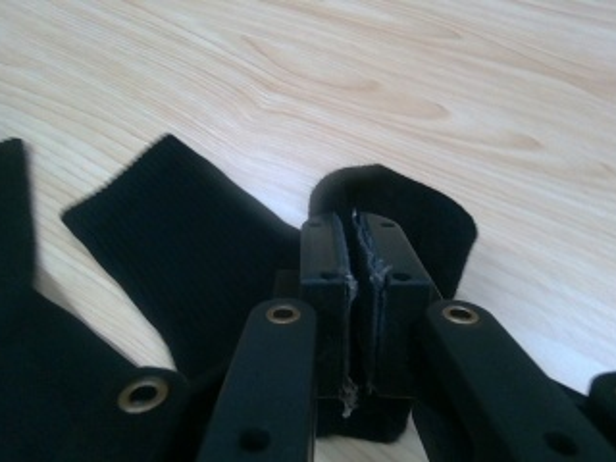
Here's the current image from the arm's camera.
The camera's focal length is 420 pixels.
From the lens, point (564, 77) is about 235 mm away.
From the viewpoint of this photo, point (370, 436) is 142 mm away.
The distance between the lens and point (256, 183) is 214 mm.
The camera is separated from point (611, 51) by 243 mm.
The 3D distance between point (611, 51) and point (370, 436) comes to 254 mm.
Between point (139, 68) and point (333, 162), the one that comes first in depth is point (333, 162).
